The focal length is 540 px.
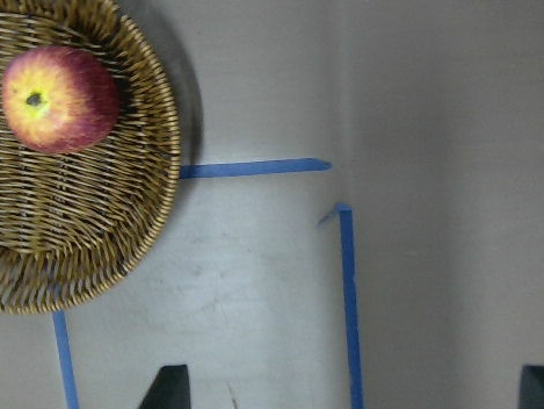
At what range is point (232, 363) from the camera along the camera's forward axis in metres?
0.449

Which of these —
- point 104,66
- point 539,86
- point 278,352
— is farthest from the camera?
point 278,352

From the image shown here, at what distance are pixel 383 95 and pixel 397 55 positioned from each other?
30mm

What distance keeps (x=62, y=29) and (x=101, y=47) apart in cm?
3.0

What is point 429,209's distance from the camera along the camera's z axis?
0.408 metres

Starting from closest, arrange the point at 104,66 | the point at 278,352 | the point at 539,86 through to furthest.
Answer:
the point at 539,86
the point at 104,66
the point at 278,352

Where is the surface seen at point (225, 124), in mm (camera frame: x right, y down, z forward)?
(-35, -60, 409)

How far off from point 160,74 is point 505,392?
0.364m

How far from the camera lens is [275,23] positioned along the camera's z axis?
0.390 m

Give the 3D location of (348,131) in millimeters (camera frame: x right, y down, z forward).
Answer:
(57, -54, 402)

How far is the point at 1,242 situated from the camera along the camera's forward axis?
435 mm

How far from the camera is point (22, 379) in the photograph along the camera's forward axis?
46.9 centimetres

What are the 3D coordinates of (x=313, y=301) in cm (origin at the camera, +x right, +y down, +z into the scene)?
(3.4, 7.8, 43.2)

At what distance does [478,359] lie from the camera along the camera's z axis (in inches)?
16.90

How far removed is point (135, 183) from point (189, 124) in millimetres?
61

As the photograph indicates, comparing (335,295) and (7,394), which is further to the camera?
(7,394)

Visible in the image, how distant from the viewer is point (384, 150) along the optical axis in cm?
40.2

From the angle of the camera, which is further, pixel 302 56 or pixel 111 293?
pixel 111 293

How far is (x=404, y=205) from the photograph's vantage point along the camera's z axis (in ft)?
1.343

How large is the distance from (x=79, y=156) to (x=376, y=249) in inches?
9.35

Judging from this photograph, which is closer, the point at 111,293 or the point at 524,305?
the point at 524,305

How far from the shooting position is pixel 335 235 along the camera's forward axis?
0.419 meters
